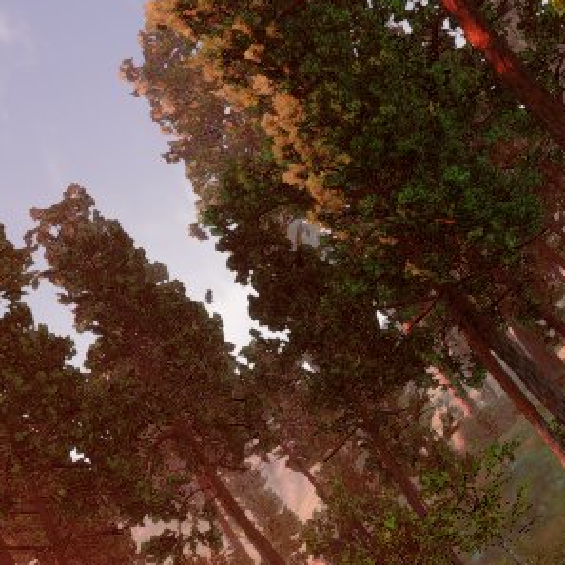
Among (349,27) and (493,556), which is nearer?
(349,27)

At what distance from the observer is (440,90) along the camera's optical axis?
2367 centimetres

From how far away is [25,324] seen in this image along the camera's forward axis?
33.7 metres

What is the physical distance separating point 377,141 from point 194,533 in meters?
22.5

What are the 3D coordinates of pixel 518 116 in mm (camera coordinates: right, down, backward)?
(9416, -6453, -23962)

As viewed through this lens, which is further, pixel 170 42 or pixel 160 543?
pixel 170 42

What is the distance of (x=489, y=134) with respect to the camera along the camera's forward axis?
2282 centimetres

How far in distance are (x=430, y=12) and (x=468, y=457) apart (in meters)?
29.6

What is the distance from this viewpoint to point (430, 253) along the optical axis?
67.3 feet

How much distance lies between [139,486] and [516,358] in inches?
712

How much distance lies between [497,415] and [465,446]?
16.1ft

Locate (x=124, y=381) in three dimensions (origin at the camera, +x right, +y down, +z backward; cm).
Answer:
(-855, 564, -3449)

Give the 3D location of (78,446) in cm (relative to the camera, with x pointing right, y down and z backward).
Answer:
(-979, 814, -3037)

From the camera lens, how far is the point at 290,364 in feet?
104

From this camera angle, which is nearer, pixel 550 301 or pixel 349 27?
pixel 349 27

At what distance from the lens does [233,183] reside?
28.1 m

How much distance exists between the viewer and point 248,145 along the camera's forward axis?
67.7 meters

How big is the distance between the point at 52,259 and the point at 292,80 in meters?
37.4

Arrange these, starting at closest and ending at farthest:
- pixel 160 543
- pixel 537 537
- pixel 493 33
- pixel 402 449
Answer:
pixel 493 33
pixel 160 543
pixel 402 449
pixel 537 537

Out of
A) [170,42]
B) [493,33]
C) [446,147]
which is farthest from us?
[170,42]

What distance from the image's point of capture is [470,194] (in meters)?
19.6

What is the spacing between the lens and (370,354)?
3108 cm

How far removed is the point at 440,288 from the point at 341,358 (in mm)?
10499
